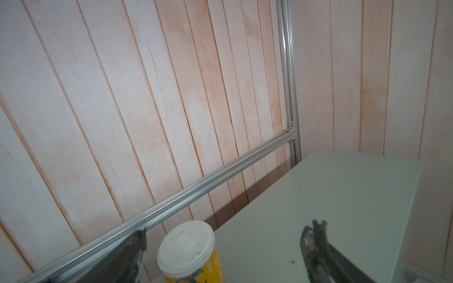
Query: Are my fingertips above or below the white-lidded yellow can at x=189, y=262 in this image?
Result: above
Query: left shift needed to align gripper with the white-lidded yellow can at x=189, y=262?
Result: yes
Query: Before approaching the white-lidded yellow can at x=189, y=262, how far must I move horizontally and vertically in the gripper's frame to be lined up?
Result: left: 3.1 centimeters, then down: 8.0 centimeters
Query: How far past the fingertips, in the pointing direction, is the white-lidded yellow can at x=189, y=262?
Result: 3.1 centimeters
